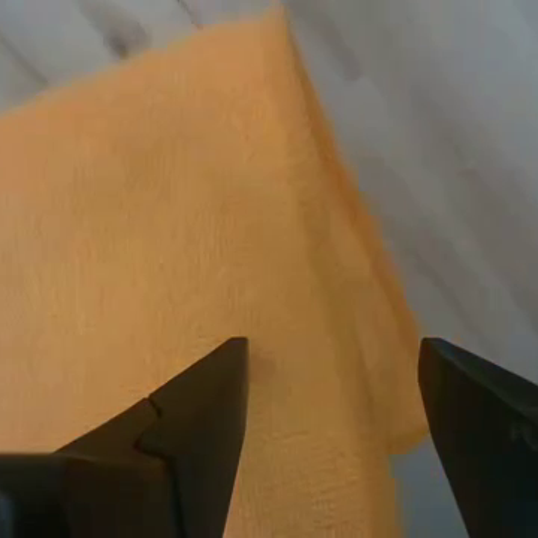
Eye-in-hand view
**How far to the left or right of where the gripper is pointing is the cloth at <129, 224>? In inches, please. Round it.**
2 left

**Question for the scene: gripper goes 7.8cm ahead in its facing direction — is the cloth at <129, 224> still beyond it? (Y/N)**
N

